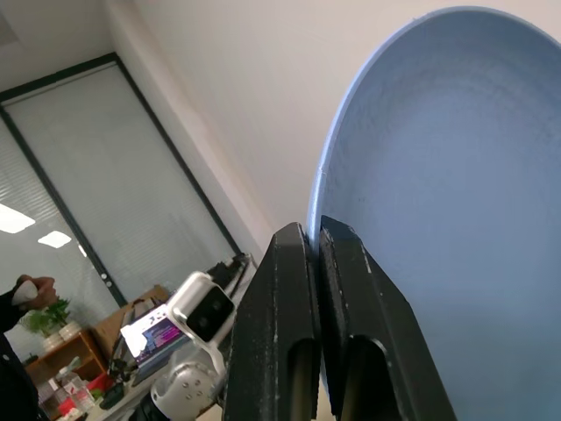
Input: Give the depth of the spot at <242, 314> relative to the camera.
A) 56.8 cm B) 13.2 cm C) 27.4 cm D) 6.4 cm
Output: D
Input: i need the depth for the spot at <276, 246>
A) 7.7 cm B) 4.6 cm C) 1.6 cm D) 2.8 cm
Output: A
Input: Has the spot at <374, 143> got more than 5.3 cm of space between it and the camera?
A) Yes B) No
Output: A
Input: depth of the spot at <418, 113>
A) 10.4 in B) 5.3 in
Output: B
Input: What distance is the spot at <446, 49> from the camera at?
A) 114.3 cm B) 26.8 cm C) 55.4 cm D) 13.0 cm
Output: D
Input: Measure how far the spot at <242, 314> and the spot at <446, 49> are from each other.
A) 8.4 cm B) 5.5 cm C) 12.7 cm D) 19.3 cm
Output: C
